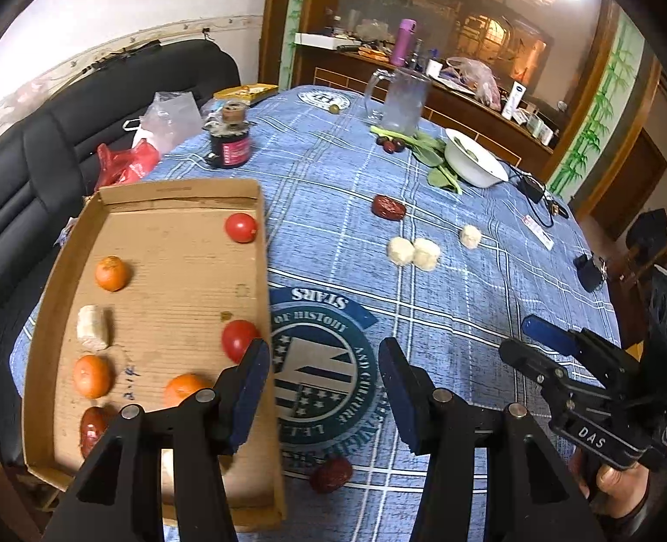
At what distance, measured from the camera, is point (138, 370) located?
0.154 m

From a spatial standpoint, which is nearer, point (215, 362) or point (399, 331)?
point (215, 362)

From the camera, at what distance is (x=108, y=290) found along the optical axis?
17.3cm

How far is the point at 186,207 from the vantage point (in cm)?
26.2

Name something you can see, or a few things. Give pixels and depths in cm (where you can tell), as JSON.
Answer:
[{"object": "glass mug", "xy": [399, 101]}, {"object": "black sofa", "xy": [55, 134]}, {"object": "cardboard tray", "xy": [176, 194], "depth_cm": 24.8}, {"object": "red date", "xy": [93, 427]}, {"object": "white bowl", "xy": [475, 157]}, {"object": "dark jar", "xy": [229, 140], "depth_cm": 30.2}]

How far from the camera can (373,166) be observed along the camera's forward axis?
15.61 inches

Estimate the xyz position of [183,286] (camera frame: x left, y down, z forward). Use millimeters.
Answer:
(132, 13, 209)

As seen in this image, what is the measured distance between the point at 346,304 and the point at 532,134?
1.030 m

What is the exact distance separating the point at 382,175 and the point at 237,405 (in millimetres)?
350

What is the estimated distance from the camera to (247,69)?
116.0cm

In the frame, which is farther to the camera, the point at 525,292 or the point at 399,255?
the point at 525,292

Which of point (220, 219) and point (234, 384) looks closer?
point (234, 384)

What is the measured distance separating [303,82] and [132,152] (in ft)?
3.008

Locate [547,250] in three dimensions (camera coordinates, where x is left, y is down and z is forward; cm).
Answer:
(-41.1, -4.0, 38.9)

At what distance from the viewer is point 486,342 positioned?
24.5 cm

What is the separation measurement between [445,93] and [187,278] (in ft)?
3.344

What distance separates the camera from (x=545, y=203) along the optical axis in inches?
19.96

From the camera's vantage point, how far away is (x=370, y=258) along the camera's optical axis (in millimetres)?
282
